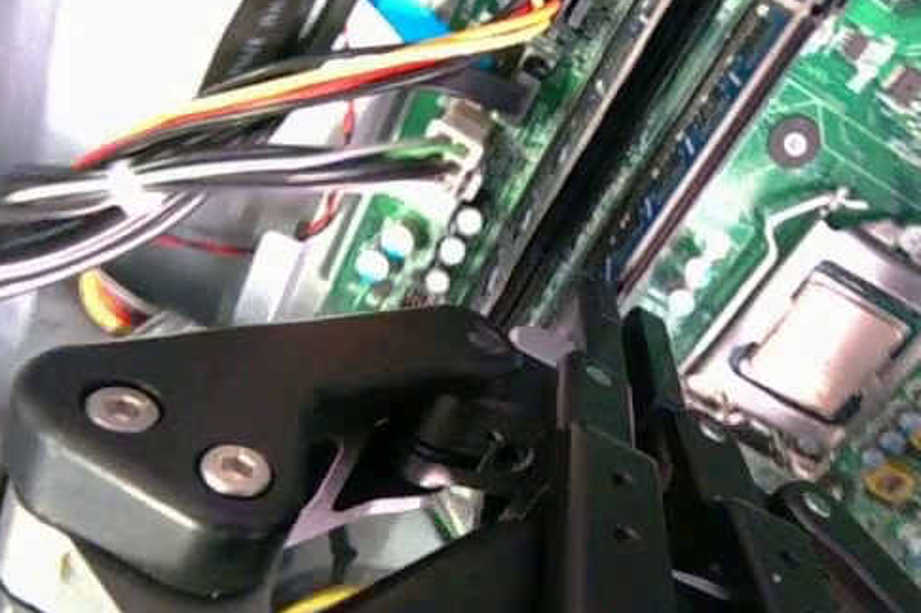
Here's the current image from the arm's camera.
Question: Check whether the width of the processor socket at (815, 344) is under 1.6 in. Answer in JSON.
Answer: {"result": false}

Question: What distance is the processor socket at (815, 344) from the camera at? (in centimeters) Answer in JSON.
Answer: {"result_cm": 19.3}

